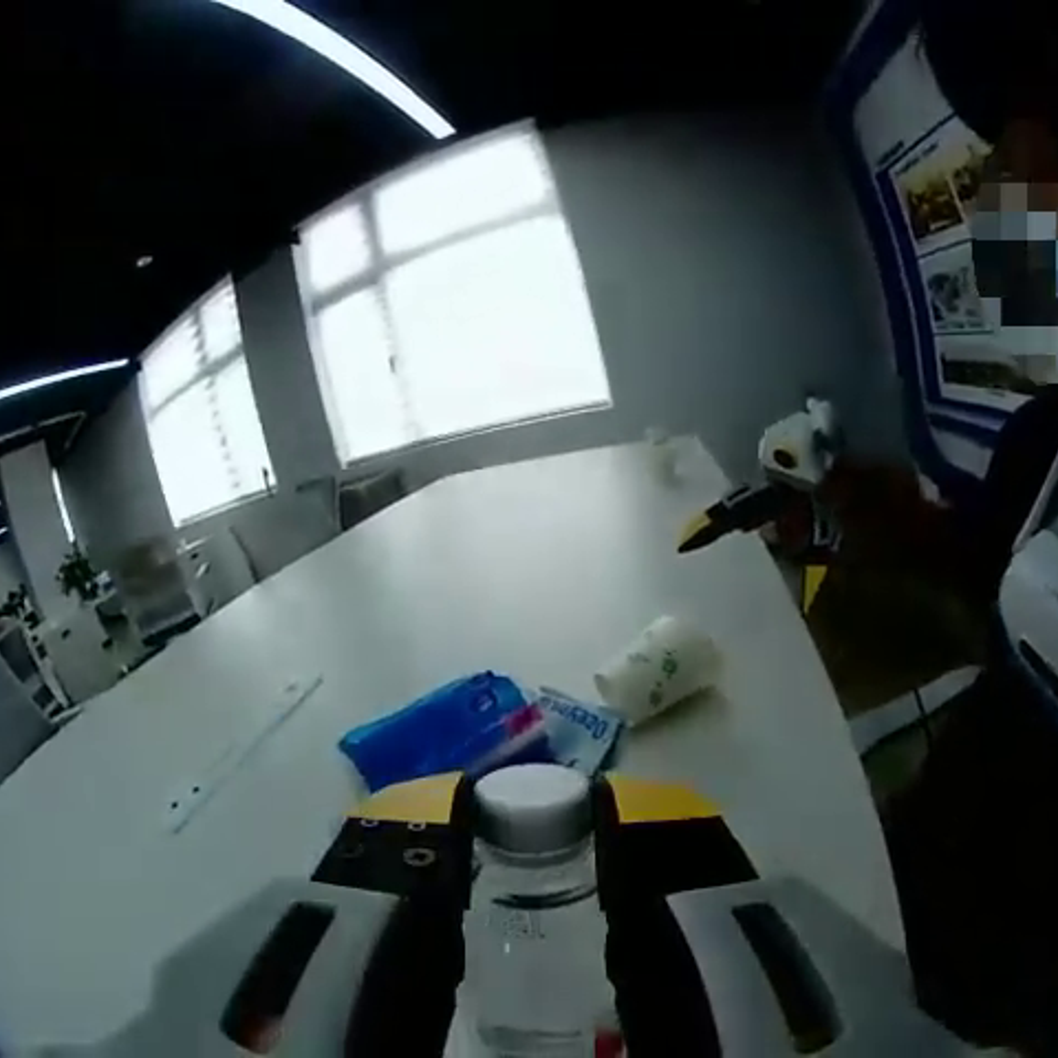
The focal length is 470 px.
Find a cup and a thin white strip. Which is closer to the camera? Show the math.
Cup: at (655, 666), depth ≈ 34.3 cm
Thin white strip: at (241, 750), depth ≈ 41.3 cm
Compare the depths: 34.3 < 41.3
Closer: cup
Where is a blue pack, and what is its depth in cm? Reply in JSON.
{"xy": [439, 728], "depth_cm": 29.0}
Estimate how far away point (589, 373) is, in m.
2.29
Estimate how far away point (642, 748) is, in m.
0.34
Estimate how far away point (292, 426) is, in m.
2.71
